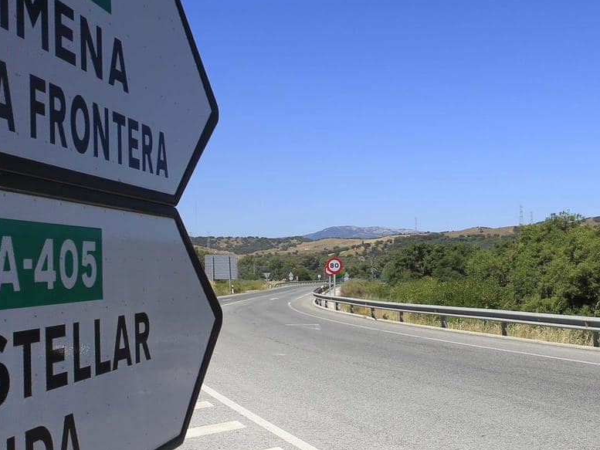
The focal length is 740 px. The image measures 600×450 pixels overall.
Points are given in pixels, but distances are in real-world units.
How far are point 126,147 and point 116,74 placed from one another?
214 millimetres

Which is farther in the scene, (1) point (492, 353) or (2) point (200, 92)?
(1) point (492, 353)

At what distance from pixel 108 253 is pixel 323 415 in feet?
25.2

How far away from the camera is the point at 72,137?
6.44 ft

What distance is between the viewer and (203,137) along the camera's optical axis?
2.90 m

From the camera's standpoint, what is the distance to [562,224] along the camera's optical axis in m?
46.5

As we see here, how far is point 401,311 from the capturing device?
2943cm

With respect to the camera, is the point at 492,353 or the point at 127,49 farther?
the point at 492,353

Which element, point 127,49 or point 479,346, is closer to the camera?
point 127,49

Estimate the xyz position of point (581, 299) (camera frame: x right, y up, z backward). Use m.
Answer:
(11.05, -2.91, -28.38)

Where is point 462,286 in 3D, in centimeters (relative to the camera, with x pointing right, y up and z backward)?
(738, -280, -3332)

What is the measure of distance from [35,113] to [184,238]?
93 cm

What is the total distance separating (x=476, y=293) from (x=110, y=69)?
102 ft

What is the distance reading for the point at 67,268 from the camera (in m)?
1.91

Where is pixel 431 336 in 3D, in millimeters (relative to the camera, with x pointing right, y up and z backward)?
(3916, -3290, -21903)

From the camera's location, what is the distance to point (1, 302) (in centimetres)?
162

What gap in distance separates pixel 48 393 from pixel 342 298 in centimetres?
3744

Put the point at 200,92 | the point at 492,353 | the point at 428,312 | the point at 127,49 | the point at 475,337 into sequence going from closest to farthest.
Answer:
1. the point at 127,49
2. the point at 200,92
3. the point at 492,353
4. the point at 475,337
5. the point at 428,312

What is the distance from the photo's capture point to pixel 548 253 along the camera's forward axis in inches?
1409

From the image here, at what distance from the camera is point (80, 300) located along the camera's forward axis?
196 centimetres

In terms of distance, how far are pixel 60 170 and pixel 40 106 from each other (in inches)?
6.5

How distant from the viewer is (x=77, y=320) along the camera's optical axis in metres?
1.94

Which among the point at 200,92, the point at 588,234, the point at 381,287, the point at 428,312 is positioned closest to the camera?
the point at 200,92
